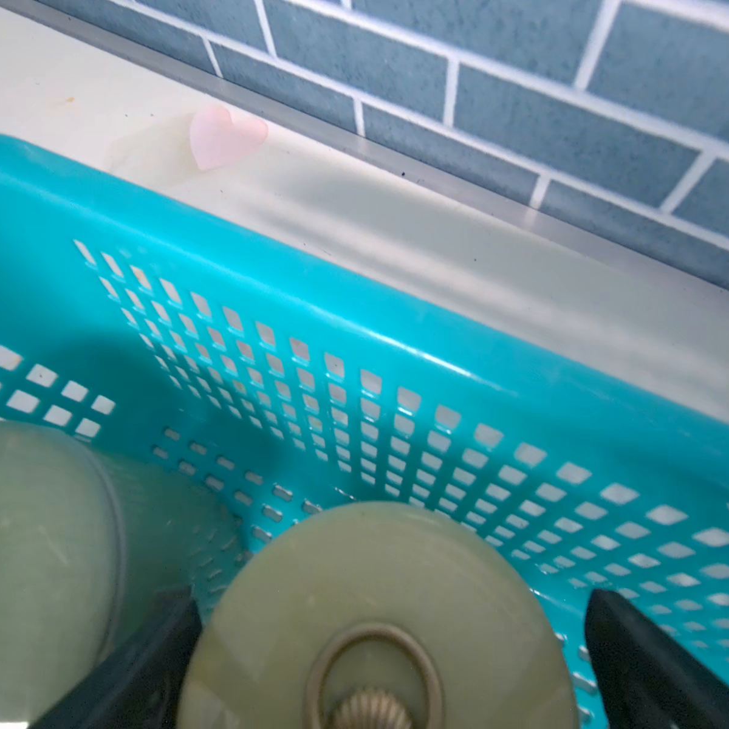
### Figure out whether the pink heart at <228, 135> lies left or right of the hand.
left

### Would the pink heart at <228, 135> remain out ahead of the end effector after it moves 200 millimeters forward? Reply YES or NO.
YES

